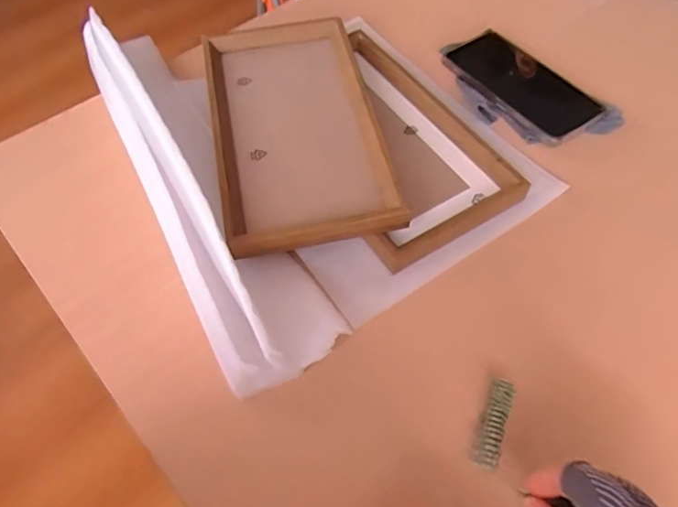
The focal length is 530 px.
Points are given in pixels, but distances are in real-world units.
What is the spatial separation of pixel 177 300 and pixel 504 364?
0.257 metres

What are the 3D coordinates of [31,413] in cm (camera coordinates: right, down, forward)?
(-63.9, 33.2, 111.0)

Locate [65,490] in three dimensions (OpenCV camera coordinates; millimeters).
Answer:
(-522, 454, 1019)

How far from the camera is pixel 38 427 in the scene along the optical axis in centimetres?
108.9

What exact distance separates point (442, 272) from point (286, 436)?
17.8 cm

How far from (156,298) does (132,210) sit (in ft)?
0.310

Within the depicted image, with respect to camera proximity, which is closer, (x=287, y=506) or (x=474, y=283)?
(x=287, y=506)

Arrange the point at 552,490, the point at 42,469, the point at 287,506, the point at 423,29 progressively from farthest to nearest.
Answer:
the point at 42,469, the point at 423,29, the point at 287,506, the point at 552,490

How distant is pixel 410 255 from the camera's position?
1.445 feet

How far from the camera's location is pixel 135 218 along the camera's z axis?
469 millimetres

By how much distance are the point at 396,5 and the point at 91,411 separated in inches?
38.41

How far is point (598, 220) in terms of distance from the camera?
18.12 inches

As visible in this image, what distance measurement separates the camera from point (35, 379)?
1.157m

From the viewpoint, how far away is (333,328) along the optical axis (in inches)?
15.08

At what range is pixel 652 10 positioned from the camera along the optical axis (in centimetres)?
63.8

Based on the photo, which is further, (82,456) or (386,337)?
(82,456)

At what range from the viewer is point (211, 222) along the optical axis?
39.1 cm

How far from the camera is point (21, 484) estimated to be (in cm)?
102.3

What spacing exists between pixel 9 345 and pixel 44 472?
12.86 inches

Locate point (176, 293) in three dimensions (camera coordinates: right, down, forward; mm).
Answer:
(-130, 32, 428)

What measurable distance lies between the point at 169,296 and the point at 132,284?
37mm

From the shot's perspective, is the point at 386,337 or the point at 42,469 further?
the point at 42,469

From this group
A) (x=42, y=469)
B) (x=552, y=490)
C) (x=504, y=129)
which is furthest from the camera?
(x=42, y=469)
